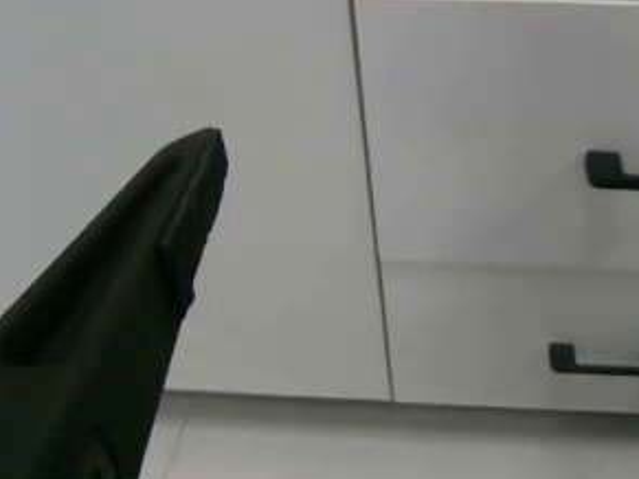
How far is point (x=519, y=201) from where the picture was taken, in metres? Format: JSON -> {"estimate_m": 0.439}
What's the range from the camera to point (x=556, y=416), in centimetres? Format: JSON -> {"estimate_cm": 73.6}
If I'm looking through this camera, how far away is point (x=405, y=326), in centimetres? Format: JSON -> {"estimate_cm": 55.9}
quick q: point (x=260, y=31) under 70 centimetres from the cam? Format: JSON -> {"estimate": true}
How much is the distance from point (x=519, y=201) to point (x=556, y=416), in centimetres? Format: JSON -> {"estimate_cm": 38.5}
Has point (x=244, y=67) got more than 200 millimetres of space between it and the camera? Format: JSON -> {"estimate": true}
